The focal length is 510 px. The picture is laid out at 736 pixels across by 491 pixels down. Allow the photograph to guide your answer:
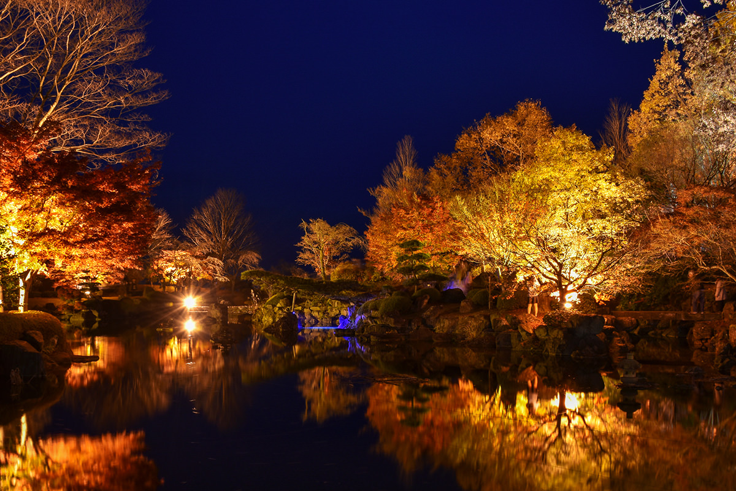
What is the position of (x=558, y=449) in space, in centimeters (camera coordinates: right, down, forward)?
(256, 274, 681)

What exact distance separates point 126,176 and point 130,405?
34.3 feet

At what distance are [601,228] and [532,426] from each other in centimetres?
1229

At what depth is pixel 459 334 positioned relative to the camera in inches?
750

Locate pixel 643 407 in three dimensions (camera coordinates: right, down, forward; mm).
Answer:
(4882, 2879, 9000)

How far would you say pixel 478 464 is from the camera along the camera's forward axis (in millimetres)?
6281

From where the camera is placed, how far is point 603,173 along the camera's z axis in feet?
75.6

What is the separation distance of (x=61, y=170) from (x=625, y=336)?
1838 centimetres

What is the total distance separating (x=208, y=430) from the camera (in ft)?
25.3

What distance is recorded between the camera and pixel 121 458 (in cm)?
642

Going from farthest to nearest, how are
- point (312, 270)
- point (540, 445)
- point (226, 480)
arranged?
1. point (312, 270)
2. point (540, 445)
3. point (226, 480)

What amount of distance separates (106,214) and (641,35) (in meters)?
14.4

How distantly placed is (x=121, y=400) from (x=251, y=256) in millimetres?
33182

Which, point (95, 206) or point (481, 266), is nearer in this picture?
point (95, 206)

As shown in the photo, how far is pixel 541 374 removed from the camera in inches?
497

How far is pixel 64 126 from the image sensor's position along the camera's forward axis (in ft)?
58.9

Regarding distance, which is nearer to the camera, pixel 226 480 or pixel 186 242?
pixel 226 480

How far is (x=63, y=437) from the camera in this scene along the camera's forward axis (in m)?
7.21

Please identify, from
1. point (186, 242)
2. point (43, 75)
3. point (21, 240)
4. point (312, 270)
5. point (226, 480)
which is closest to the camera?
point (226, 480)

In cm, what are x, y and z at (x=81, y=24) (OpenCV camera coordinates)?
(-980, -753, 1733)

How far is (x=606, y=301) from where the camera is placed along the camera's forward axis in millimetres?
21234

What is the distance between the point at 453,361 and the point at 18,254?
1184cm

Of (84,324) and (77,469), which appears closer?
(77,469)
